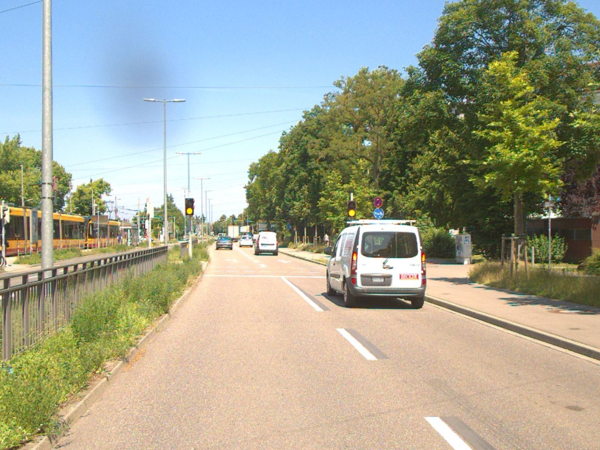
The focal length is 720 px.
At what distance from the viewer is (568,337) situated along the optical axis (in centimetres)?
1060

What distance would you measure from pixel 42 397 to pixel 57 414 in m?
0.33

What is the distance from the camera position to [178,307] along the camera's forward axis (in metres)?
14.8

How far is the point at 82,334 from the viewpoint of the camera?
8.44 meters

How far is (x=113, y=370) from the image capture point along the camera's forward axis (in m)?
7.55

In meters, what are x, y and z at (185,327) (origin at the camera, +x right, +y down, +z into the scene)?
(-1.92, 1.63, 11.99)

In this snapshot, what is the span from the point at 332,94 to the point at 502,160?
1772 inches

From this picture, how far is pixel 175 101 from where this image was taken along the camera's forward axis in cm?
4042

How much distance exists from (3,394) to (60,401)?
2.15 ft

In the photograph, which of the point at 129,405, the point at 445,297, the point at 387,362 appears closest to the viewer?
the point at 129,405

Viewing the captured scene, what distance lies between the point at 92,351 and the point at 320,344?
3781 millimetres

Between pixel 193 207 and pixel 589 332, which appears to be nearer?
pixel 589 332

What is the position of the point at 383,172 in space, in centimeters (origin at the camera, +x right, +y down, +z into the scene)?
(764, -453, 6634)

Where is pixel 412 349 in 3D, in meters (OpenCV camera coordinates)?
(1.56, 1.65, 10.10)

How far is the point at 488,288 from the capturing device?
64.2ft

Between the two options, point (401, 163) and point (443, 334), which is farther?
point (401, 163)

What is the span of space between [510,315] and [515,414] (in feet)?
24.1

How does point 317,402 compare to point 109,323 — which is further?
point 109,323

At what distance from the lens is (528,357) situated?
9477 mm

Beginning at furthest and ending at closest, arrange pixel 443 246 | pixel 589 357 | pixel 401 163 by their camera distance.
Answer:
pixel 401 163 → pixel 443 246 → pixel 589 357

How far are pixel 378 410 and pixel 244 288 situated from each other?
14935 millimetres

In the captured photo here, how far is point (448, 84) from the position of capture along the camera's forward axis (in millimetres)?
35394

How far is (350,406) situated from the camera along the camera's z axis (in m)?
6.58
